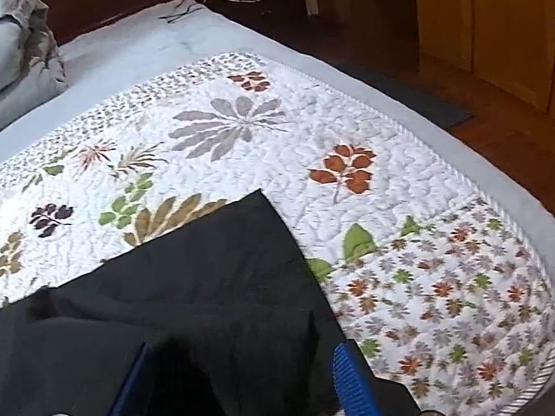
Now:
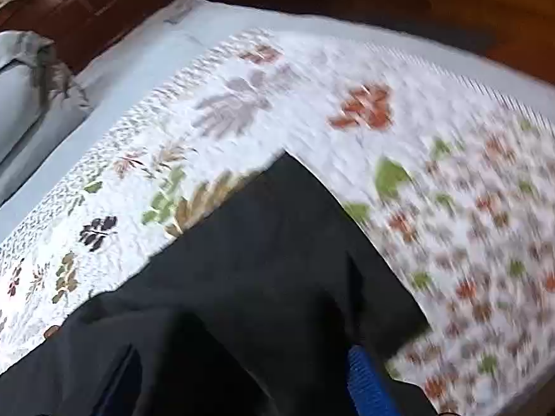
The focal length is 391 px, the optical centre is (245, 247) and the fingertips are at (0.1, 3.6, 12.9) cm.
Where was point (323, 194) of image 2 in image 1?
[291, 244]
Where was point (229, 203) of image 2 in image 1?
[193, 226]
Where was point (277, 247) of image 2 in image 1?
[237, 286]
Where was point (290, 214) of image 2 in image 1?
[255, 256]
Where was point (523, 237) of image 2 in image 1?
[470, 327]
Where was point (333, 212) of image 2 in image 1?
[298, 264]
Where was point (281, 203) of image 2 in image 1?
[248, 242]
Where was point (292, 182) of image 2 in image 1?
[262, 223]
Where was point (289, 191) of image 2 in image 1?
[257, 231]
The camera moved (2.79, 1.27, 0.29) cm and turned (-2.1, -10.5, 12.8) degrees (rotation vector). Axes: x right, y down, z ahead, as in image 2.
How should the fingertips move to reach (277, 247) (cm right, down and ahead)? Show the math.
Same point in image 1: (237, 286)
Lens distortion: small
Without the rotation = (237, 286) rotated by (2.1, 10.5, -12.8) degrees = (316, 265)
Parallax in x = 316 - 277 = 39 px
Pixels from centre = 316 - 245 = 71 px
Depth = (focal length * move right - pixels from centre * move ahead) / parallax = (391 * 2.79 - 71 * 0.29) / 39 = (1090.89 - 20.59) / 39 = 1070.3 / 39 = 27.4 cm
Right of the camera = (x - centre x) * depth / focal length = (277 - 245) * 27.4 / 391 = 2.2 cm
Down from the camera = (y - centre y) * depth / focal length = (247 - 247) * 27.4 / 391 = 0.0 cm
From the fingertips = (right, down, depth) - fingertips = (2.2, 0.0, 27.4) - (0.1, 3.6, 12.9) = (2.1, -3.6, 14.5) cm
Between the fingers? no
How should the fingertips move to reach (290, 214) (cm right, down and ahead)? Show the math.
Same point in image 1: (255, 256)
Lens distortion: small
Without the rotation = (255, 256) rotated by (2.1, 10.5, -12.8) degrees = (327, 231)
Parallax in x = 327 - 290 = 37 px
Pixels from centre = 327 - 245 = 82 px
Depth = (focal length * move right - pixels from centre * move ahead) / parallax = (391 * 2.79 - 82 * 0.29) / 37 = (1090.89 - 23.78) / 37 = 1067.11 / 37 = 28.8 cm
Right of the camera = (x - centre x) * depth / focal length = (290 - 245) * 28.8 / 391 = 3.3 cm
Down from the camera = (y - centre y) * depth / focal length = (214 - 247) * 28.8 / 391 = -2.4 cm
From the fingertips = (right, down, depth) - fingertips = (3.3, -2.4, 28.8) - (0.1, 3.6, 12.9) = (3.2, -6.0, 15.9) cm
Between the fingers? no
